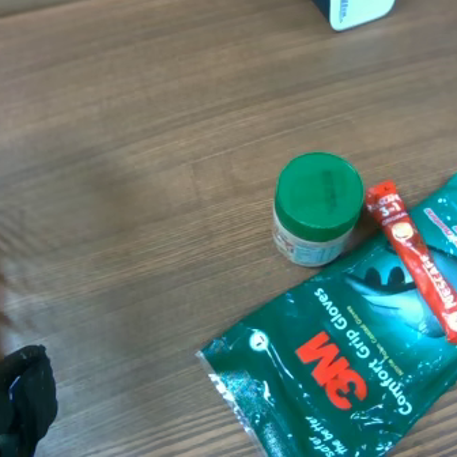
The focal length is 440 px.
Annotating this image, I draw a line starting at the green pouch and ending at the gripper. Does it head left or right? left
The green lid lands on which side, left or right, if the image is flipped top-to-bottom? right
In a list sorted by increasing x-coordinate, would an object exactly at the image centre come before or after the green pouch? before
